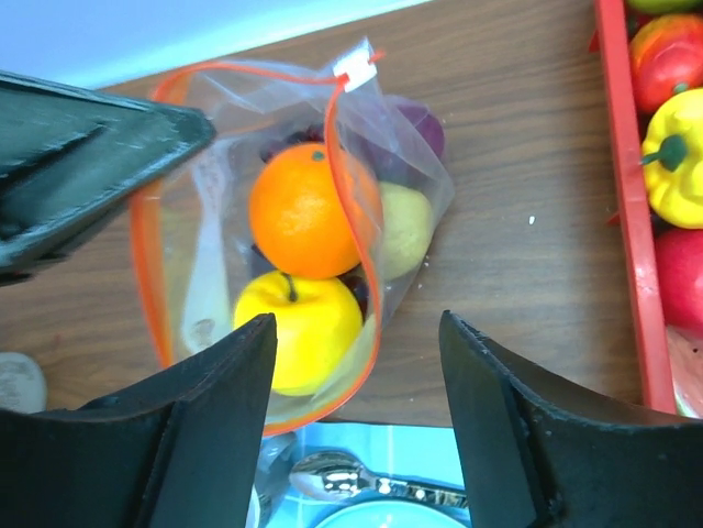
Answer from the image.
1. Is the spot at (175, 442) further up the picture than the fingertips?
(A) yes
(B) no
(B) no
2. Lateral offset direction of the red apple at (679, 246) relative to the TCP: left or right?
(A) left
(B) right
(B) right
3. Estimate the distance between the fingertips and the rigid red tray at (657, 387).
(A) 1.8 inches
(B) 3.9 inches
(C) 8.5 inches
(C) 8.5 inches
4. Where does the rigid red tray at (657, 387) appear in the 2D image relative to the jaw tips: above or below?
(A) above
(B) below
(B) below
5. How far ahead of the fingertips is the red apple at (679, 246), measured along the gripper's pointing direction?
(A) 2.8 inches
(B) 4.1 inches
(B) 4.1 inches
